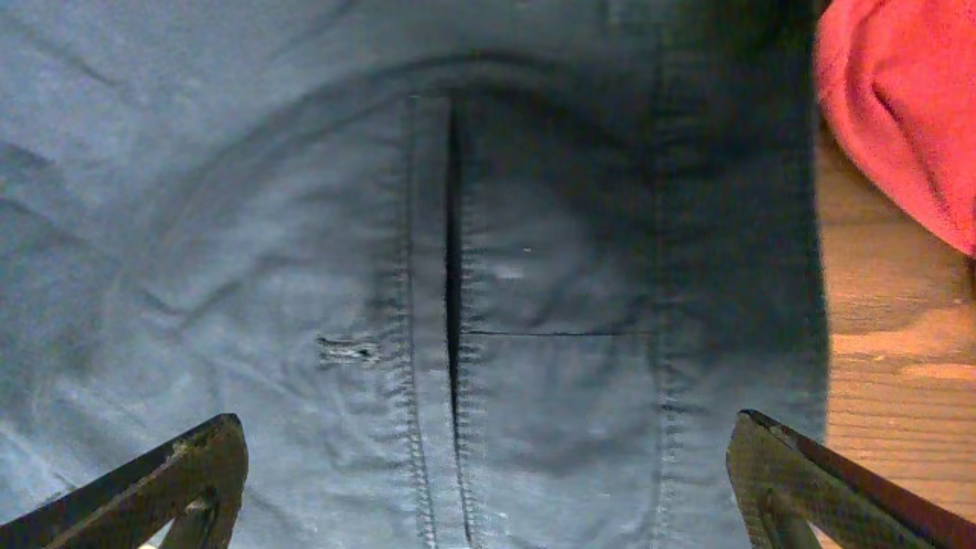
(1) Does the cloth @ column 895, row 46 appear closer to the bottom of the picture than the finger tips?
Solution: No
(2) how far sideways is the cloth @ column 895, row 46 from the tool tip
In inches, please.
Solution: 5.1 inches right
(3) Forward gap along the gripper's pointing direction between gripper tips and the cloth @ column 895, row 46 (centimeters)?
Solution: Around 9.9 centimeters
